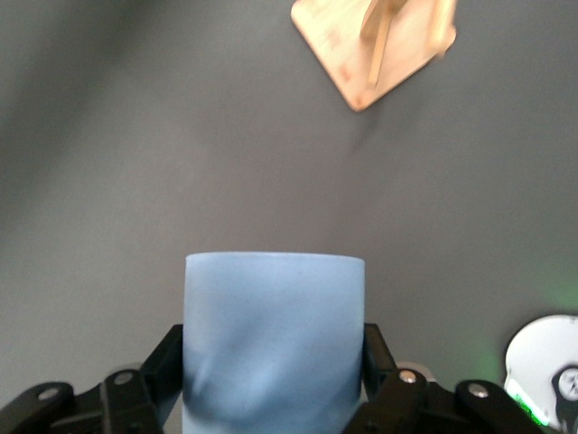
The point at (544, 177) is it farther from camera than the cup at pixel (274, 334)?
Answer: yes
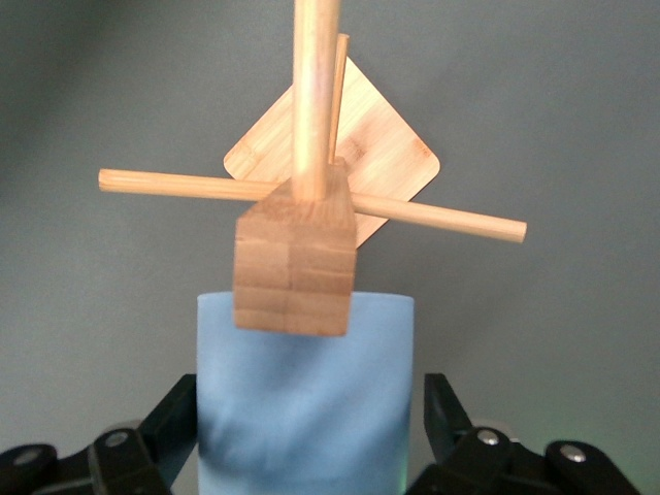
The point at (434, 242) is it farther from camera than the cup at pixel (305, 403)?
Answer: yes
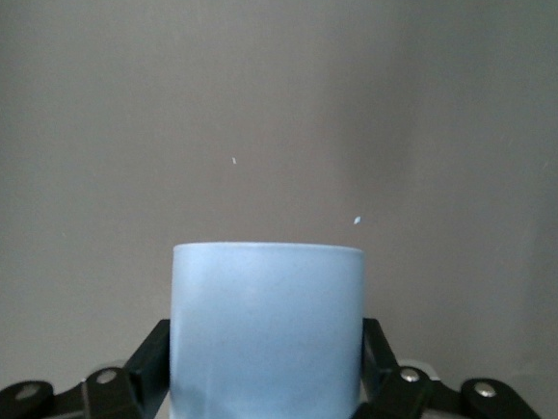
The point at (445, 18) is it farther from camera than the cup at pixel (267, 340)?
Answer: yes
